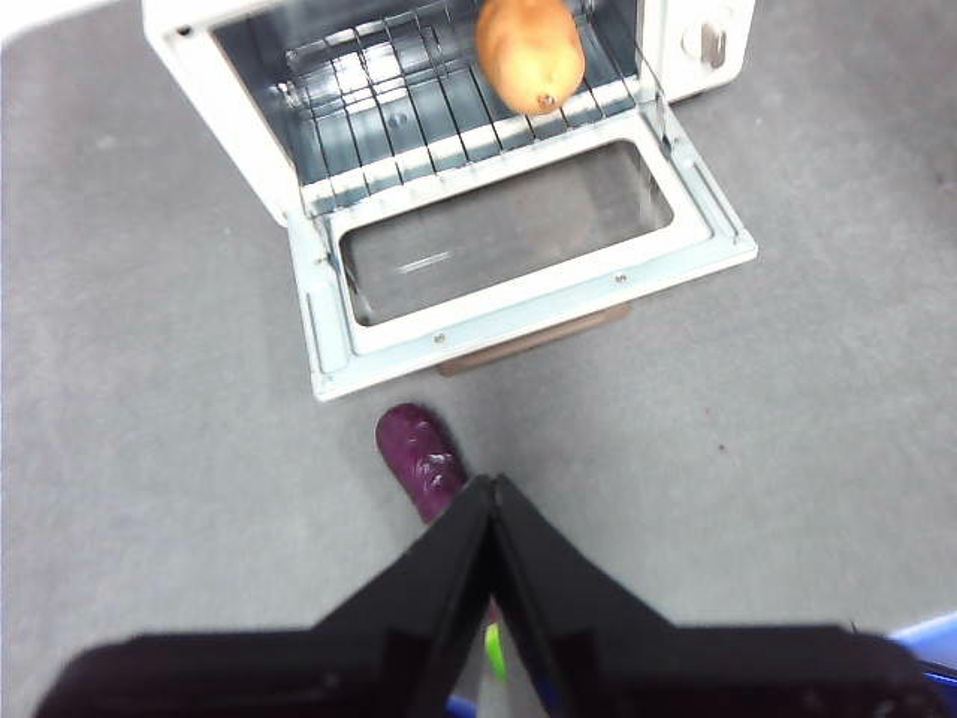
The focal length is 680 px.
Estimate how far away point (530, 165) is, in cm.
48.5
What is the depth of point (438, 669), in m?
0.08
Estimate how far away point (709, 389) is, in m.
0.44
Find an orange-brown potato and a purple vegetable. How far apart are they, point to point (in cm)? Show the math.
Orange-brown potato: at (527, 38), depth ~ 44.8 cm
Purple vegetable: at (413, 442), depth ~ 41.4 cm
Difference across the image ~ 27.1 cm
Depth difference = 44.8 - 41.4 = 3.4 cm
Straight-line distance = sqrt(difference across the image**2 + depth difference**2) = sqrt(27.1**2 + 3.4**2) = 27.3 cm
